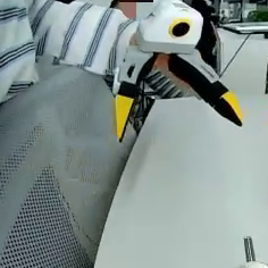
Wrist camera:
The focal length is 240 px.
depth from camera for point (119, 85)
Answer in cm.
26.7 centimetres
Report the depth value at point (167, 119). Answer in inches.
18.0 inches
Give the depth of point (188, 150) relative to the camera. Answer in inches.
13.6 inches
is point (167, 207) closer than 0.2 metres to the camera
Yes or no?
no
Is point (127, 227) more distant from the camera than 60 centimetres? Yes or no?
no
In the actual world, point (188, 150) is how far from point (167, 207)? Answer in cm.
11.7 centimetres
